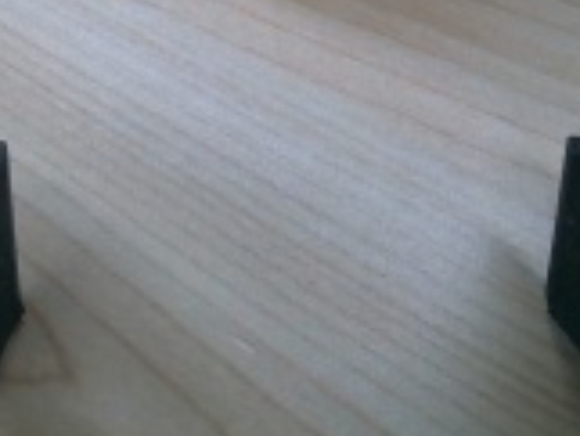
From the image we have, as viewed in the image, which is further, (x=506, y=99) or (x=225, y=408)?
(x=506, y=99)

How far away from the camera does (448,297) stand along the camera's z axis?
0.109 meters

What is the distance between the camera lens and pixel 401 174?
116 mm

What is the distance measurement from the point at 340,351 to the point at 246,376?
0.013m

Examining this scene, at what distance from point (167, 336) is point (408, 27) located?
0.207 ft

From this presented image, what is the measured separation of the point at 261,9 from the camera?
12.7 cm

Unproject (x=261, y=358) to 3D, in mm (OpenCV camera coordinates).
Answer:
(-4, 18, 104)

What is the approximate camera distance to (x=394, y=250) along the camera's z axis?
11.2cm

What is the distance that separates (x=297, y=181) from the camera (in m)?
0.115

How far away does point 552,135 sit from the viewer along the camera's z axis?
0.121 metres

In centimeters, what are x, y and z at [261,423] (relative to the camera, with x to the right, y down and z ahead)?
(-0.4, 2.5, 10.1)

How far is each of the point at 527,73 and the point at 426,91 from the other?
17 millimetres

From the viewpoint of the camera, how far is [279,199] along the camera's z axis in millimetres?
113

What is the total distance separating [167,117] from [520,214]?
0.174 feet

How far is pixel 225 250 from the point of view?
110 millimetres

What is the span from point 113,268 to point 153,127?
23mm

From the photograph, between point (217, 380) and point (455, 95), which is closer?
point (217, 380)

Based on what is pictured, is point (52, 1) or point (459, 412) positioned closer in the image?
point (459, 412)

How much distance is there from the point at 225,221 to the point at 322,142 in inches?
0.76

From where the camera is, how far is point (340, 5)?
5.05 inches

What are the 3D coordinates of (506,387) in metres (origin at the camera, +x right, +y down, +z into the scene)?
(0.027, 0.021, 0.105)
